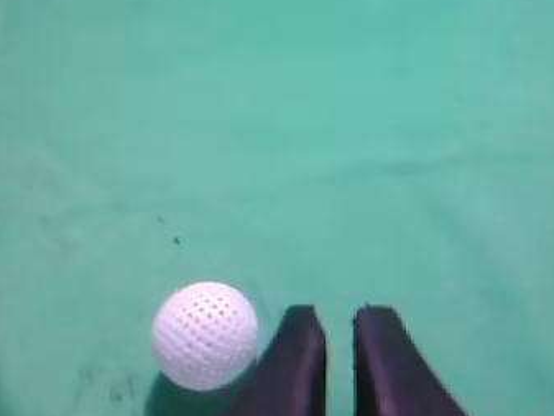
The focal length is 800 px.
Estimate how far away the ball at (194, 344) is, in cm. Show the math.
Actual size ≈ 3.9 cm
Opposite edges: (166, 374), (243, 296)
Size in pixels = √((243 − 166)² + (374 − 296)²) = 110 px
Depth = focal length × actual size / size in pixels = 800 × 3.9 / 110 = 28.4 cm
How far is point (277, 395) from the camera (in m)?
0.088
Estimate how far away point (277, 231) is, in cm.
35.4
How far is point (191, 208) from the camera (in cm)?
37.2
